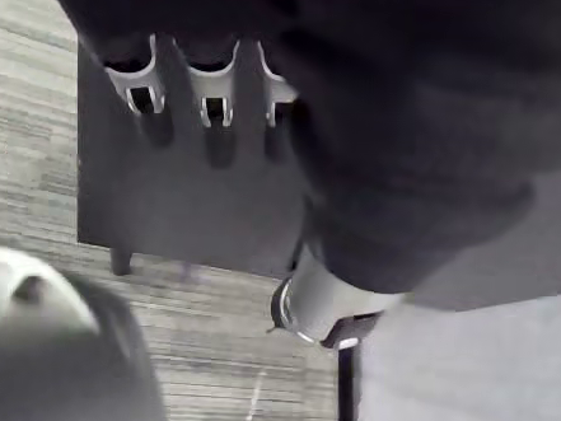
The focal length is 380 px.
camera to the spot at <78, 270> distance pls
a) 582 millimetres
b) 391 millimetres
a
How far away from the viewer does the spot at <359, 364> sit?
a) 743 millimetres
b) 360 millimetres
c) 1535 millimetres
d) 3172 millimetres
a
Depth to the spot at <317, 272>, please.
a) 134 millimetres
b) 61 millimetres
a
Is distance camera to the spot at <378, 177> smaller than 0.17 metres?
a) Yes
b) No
a
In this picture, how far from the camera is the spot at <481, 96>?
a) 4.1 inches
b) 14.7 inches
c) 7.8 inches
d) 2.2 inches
d
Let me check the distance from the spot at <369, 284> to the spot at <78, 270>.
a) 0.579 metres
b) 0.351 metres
a
